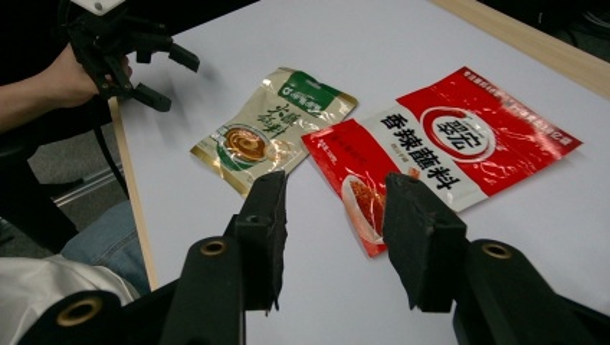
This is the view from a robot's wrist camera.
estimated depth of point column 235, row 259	7 centimeters
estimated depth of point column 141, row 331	6 centimeters
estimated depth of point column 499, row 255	7 centimeters
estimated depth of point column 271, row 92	42 centimeters
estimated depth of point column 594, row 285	24 centimeters
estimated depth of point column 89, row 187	122 centimeters
